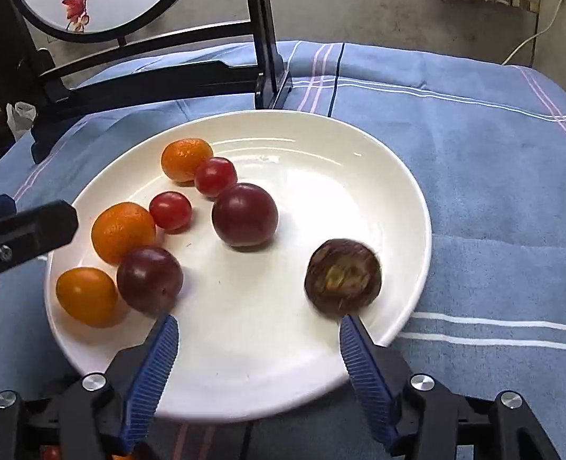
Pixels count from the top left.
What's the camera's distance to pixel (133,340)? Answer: approx. 0.168 metres
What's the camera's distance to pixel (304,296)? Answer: approx. 0.183 metres
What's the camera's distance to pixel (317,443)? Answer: approx. 0.130 metres
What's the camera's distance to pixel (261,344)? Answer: approx. 0.166 metres
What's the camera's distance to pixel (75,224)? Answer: approx. 0.114 metres
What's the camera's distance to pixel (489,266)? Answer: approx. 0.184 metres
